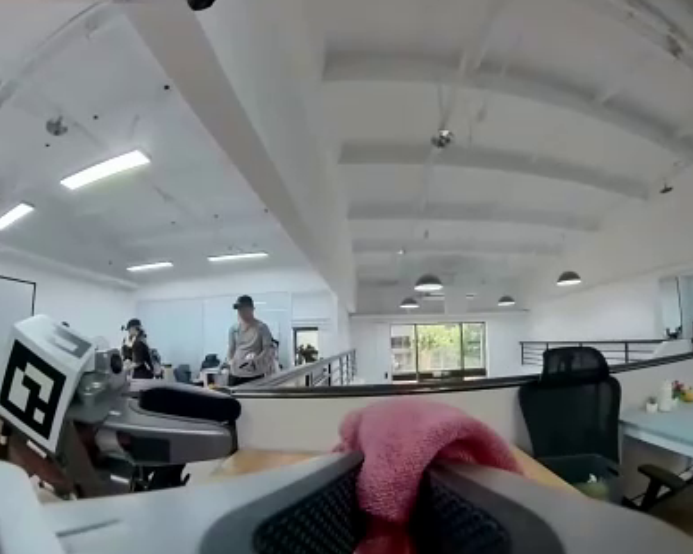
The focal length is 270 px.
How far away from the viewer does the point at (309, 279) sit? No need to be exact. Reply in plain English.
Looks like 592 cm.

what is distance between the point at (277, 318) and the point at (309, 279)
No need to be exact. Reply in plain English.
Roughly 108 cm.

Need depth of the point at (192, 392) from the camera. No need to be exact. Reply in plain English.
Estimated at 23 cm.

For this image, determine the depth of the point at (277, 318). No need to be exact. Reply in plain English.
576 cm or so.

